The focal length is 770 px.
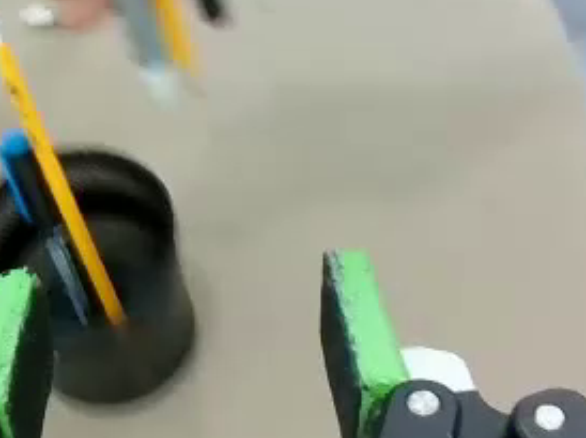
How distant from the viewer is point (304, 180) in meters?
0.40

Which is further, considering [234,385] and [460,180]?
[460,180]

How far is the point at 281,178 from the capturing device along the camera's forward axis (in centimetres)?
40.1

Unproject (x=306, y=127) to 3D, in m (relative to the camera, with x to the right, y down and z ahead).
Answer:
(0.008, -0.049, 0.417)

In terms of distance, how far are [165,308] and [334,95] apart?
0.19 metres

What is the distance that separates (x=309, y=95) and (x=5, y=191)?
0.20 metres

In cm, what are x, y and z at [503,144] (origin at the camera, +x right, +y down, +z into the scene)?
(11.5, -3.8, 41.2)

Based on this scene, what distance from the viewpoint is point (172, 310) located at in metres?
0.30

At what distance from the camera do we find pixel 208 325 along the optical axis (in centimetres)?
36.1

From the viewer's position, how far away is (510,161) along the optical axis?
40.7cm

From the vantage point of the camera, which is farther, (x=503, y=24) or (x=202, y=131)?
(x=503, y=24)

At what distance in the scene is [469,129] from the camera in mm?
417

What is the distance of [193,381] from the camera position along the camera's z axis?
1.142 feet

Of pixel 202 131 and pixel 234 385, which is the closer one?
pixel 234 385

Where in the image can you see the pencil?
[50,167]

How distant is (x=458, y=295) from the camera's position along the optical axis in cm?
37.1

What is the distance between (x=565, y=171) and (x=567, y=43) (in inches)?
3.72
